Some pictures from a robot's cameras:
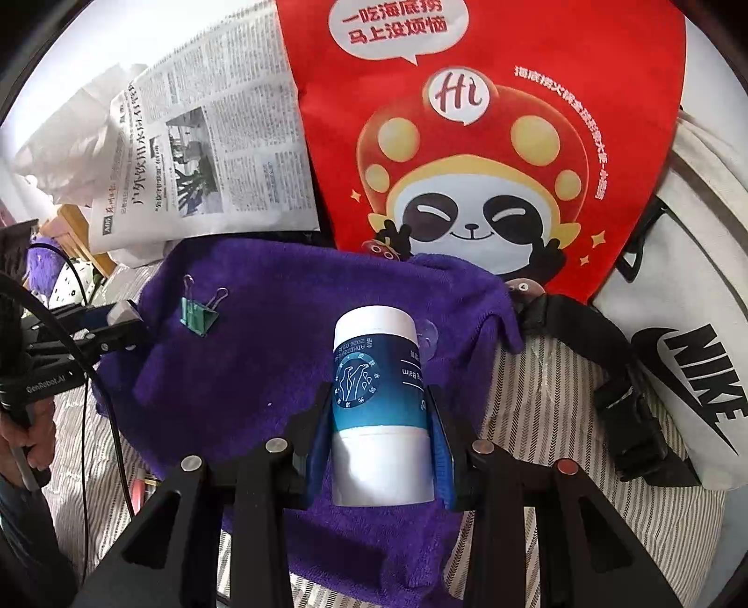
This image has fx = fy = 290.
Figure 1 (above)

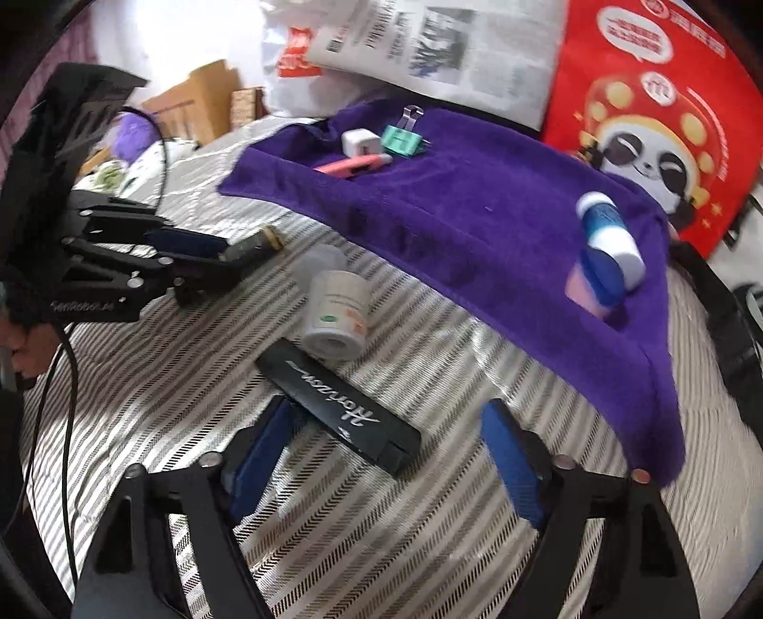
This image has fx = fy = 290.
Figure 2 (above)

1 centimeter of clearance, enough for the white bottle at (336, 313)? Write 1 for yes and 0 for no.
0
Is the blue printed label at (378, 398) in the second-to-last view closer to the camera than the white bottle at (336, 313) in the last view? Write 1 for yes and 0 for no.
1
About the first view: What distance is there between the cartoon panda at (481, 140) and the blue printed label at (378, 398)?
14.1 centimeters
